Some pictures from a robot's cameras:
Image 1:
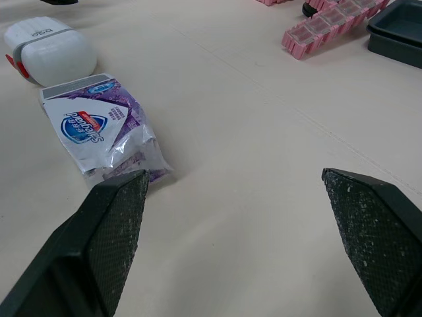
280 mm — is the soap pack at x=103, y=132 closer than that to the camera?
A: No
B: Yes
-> B
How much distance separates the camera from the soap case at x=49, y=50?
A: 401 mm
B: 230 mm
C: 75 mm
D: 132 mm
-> B
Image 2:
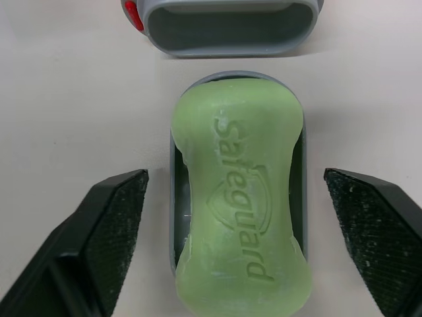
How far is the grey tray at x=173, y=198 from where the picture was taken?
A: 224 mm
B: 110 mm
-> B
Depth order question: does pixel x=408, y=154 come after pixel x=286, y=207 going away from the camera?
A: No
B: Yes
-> B
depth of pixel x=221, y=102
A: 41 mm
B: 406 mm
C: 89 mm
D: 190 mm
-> C
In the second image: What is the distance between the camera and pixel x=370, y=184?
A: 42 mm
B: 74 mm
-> B
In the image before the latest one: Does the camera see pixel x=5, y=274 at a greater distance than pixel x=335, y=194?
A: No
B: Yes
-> B
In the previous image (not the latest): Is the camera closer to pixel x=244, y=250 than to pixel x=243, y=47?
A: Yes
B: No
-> A
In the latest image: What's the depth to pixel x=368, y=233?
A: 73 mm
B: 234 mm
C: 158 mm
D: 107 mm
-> A
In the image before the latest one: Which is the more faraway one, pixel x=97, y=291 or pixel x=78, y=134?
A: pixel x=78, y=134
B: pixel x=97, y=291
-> A
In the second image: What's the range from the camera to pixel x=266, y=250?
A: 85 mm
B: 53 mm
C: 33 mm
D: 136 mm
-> A
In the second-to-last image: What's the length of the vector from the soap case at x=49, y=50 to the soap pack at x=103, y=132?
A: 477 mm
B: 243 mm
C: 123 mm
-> C
